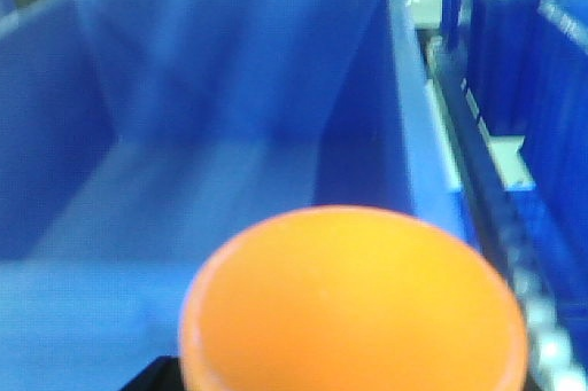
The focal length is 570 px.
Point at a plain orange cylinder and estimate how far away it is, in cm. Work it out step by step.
Pixel: (354, 341)
Edges: (183, 368), (525, 368)
Size in pixels = 525 - 183 = 342 px
Physical size ≈ 4.4 cm
Depth = focal length * physical size / size in pixels = 570 * 4.4 / 342 = 7.3 cm
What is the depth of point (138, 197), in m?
0.56
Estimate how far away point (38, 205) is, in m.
0.49
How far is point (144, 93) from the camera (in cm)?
59.5
